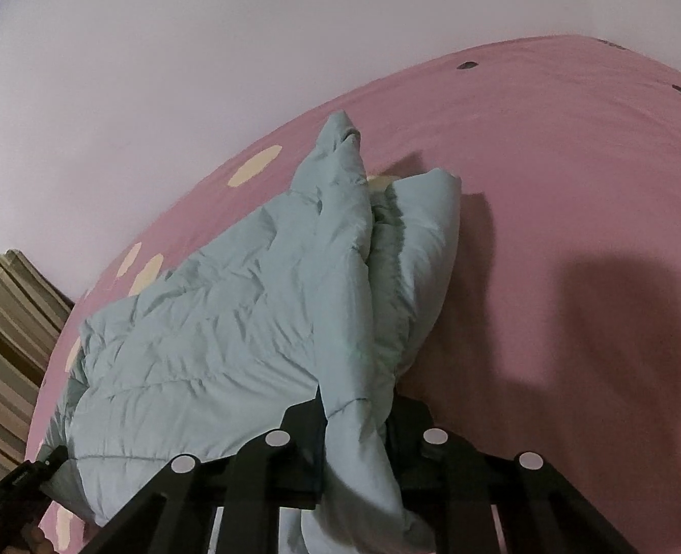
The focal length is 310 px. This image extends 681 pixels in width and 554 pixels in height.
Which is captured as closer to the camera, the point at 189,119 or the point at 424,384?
the point at 424,384

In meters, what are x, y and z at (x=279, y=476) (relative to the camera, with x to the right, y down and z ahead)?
(-0.014, 0.044, 0.059)

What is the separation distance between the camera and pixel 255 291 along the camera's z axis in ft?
0.64

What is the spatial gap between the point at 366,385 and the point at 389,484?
27 mm

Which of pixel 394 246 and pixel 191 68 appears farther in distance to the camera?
pixel 191 68

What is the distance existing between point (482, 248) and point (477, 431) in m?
0.10

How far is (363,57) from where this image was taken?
1.619 ft

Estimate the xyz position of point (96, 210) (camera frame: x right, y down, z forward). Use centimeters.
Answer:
(-68.1, -20.0, 66.3)

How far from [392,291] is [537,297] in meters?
0.08

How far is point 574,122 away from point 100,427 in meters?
0.49

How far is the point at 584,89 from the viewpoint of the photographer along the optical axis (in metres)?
0.20

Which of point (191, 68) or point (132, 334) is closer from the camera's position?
point (132, 334)

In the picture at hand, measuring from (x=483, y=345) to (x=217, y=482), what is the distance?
0.392 ft

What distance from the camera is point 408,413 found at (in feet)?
0.25

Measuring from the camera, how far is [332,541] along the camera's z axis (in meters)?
0.06

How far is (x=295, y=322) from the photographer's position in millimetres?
158

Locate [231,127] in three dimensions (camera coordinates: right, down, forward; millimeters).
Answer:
(-231, -317, 576)

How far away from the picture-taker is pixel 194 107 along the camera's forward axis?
1.750 ft

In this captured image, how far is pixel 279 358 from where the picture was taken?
0.491 feet

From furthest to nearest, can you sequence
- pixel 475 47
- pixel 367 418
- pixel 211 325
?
pixel 475 47 > pixel 211 325 > pixel 367 418

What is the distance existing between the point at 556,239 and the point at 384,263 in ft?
0.34

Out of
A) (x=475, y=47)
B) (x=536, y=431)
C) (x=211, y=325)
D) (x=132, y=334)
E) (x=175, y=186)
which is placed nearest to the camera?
(x=536, y=431)

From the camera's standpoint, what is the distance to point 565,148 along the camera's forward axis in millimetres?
174
